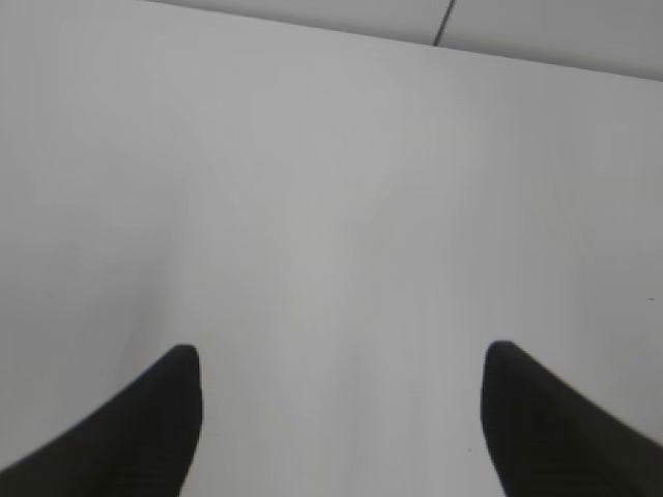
camera range to the spot at 40,212: 26.1 cm
the spot at 641,441 depth from viewpoint: 7.8 cm
viewer distance to the spot at 252,299: 25.2 cm
